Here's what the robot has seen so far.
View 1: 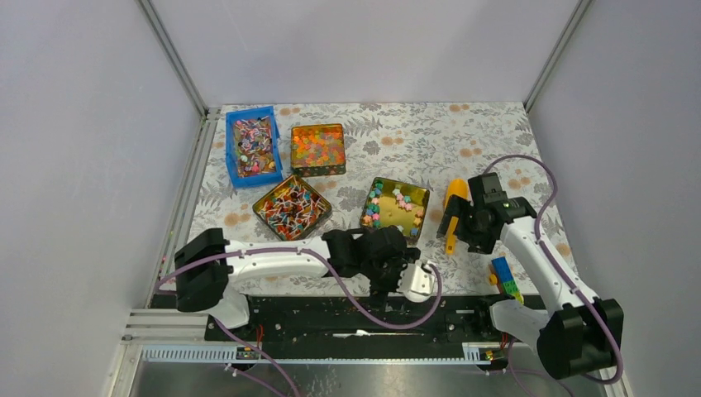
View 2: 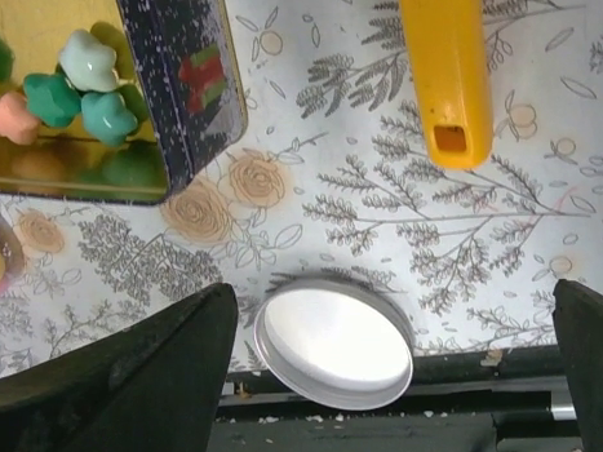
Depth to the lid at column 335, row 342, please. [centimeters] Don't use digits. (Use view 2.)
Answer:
Thirty centimetres
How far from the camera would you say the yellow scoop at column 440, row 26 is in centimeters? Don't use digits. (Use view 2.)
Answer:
Sixteen centimetres
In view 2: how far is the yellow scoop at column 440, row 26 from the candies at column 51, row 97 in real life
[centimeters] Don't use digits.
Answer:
Seventeen centimetres
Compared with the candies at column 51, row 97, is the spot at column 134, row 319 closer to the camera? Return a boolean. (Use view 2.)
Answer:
False
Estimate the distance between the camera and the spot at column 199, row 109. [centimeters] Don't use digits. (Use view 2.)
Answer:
Twenty-one centimetres
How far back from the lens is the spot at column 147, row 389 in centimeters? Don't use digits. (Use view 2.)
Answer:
Ten centimetres
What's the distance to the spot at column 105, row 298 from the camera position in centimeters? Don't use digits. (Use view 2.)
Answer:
Thirty-five centimetres
